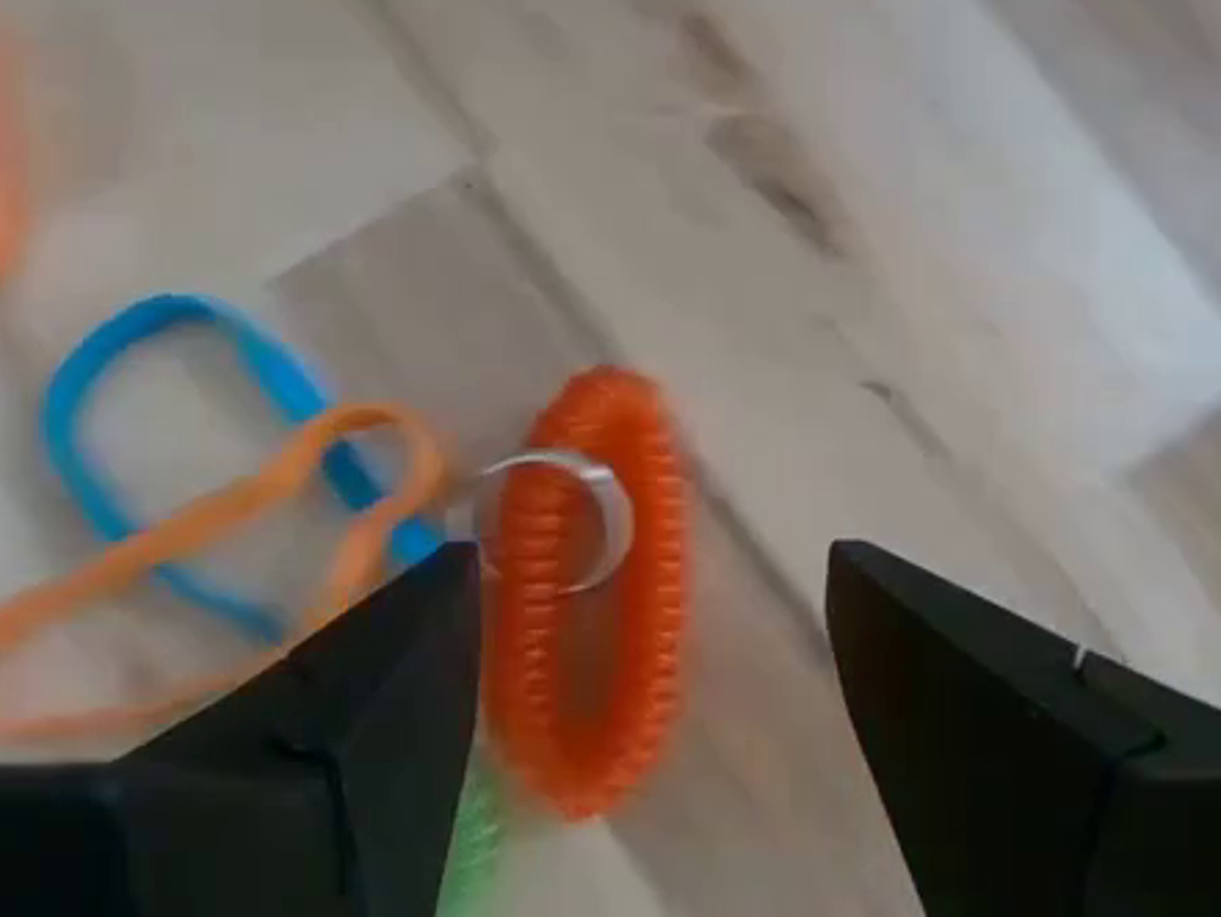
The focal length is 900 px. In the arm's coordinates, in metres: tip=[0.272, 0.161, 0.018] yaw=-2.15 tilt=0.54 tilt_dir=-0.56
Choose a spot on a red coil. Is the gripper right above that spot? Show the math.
Red coil: at (584, 755)
Where the gripper would land: (663, 570)
Error right in the picture ≈ -0.011 m
Error up in the picture ≈ -0.027 m
Picture right, in the arm's axes = (cos(yaw), sin(yaw)) = (cos(-2.15), sin(-2.15)) = (-0.547, -0.837)
Picture up, in the arm's axes = (-sin(yaw), cos(yaw)) = (0.837, -0.547)
Move = error right · picture right + error up · picture up = -0.011 · (-0.547, -0.837) + (-0.027) · (0.837, -0.547) = (-0.017, 0.024) m
Target = tip + move = (0.272, 0.161) + (-0.017, 0.024) = (0.255, 0.185) m
Distance to move = √((-0.017)² + 0.024²) = 0.029 m
Lined up (within 0.02 m)? 0.029 ≥ 0.02, so no
